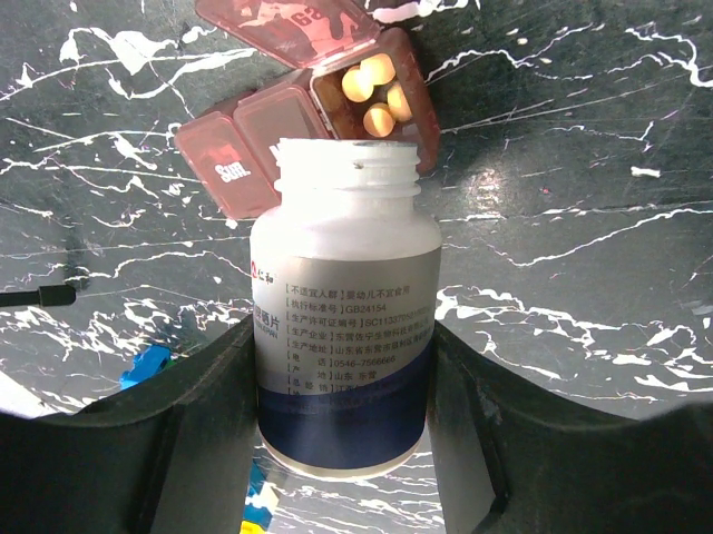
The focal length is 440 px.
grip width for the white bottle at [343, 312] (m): 0.046
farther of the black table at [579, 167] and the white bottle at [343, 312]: black table
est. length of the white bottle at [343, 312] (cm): 8.1
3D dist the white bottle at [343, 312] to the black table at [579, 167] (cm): 9.9
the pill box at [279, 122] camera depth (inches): 5.3
